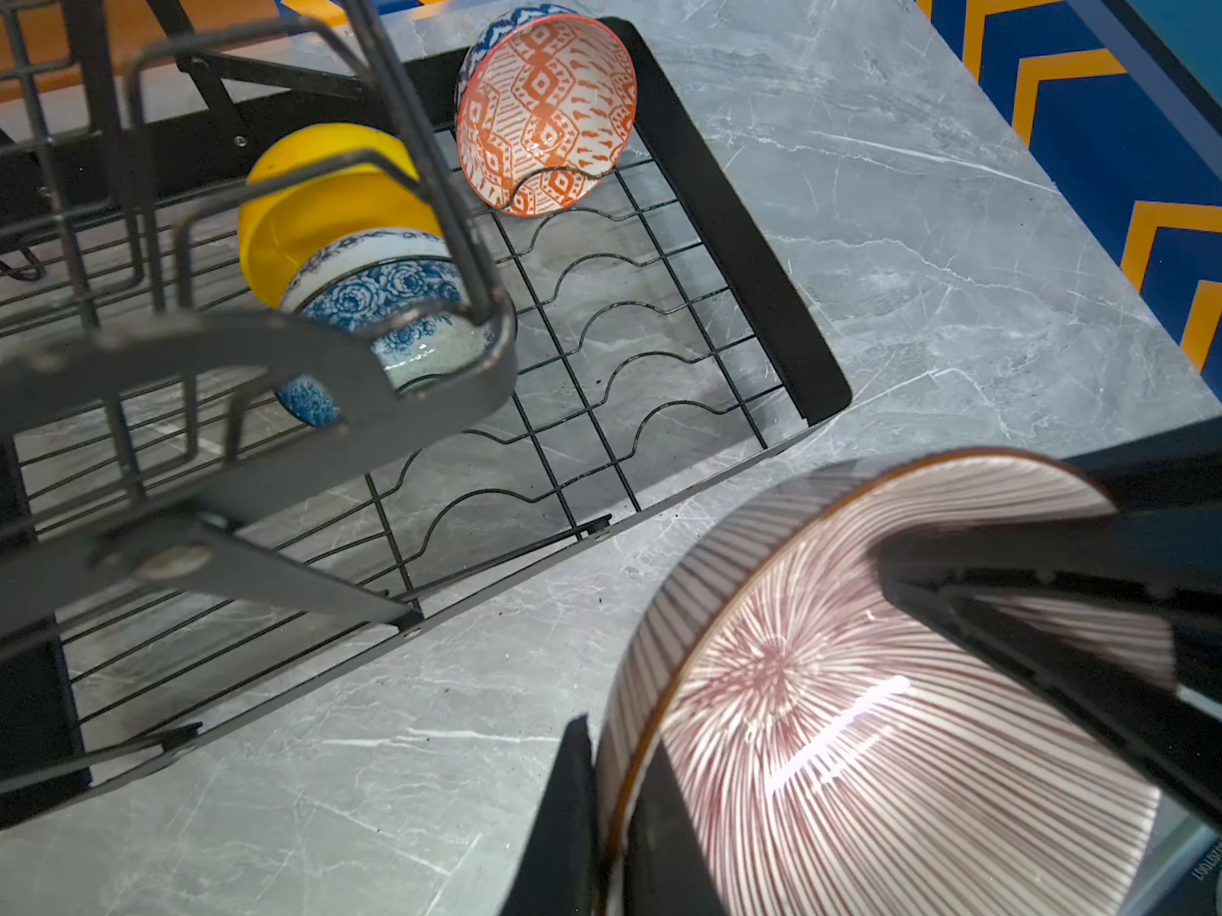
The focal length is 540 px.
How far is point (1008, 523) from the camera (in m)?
0.102
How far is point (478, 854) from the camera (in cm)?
27.1
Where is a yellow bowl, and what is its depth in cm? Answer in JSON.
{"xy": [292, 222], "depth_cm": 24.4}
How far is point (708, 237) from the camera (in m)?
0.365
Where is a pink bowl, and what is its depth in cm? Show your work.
Location: (548, 98)
Edges: (460, 100), (632, 126)
Size in pixels = sqrt((632 - 460)^2 + (126 - 100)^2) = 174 px
Actual size ≈ 10.8 cm
Depth = focal length * actual size / size in pixels = 540 * 10.8 / 174 = 33.5 cm
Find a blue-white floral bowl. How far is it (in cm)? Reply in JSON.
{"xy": [372, 272], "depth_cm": 21.8}
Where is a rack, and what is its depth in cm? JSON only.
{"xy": [153, 673], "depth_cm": 27.0}
